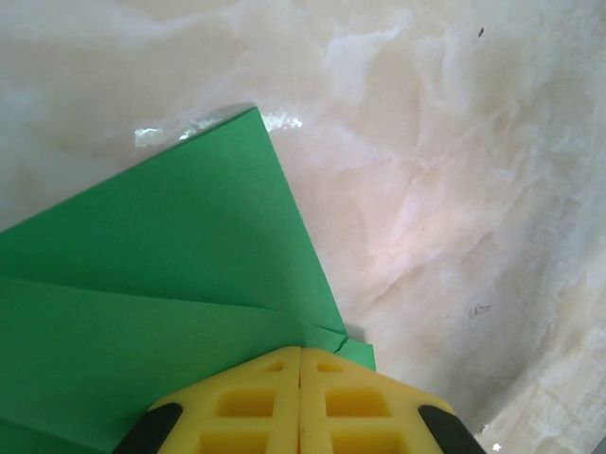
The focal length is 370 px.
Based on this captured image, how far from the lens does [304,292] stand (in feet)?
0.289

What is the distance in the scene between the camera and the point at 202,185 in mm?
68

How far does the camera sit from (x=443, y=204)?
0.111 metres

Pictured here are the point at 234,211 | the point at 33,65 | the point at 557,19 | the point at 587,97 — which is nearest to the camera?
the point at 33,65

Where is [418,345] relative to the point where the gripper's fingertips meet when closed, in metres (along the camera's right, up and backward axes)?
(0.039, -0.004, -0.029)

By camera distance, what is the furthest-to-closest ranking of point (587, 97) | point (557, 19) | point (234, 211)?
point (587, 97)
point (557, 19)
point (234, 211)

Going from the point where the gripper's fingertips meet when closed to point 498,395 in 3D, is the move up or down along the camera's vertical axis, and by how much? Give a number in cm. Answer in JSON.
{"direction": "down", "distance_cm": 4.3}

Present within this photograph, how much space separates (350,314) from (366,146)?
4.5 cm

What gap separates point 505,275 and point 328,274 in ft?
0.297

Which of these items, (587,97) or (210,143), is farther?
(587,97)

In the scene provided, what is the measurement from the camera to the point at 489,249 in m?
0.133

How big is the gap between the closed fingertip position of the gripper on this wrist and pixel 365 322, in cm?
2.4

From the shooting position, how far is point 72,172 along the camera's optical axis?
0.058 m

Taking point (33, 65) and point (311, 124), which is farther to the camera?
point (311, 124)

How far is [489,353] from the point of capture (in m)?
0.154

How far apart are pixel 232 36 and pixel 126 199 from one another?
0.034 meters

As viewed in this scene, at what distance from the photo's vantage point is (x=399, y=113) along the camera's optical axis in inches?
3.63

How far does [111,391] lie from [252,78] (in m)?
0.063

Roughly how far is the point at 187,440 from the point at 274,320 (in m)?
0.033

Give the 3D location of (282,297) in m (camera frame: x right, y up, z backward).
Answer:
(-0.003, -0.015, -0.085)

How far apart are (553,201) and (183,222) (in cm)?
15.2

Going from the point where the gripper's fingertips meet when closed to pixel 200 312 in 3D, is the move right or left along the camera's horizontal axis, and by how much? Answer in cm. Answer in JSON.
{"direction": "left", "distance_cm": 2.0}

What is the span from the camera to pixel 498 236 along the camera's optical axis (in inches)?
5.28

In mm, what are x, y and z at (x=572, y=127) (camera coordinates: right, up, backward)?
(108, 40, -144)

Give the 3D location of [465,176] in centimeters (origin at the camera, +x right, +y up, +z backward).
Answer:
(5.2, 1.7, -11.4)

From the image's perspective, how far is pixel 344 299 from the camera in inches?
3.88
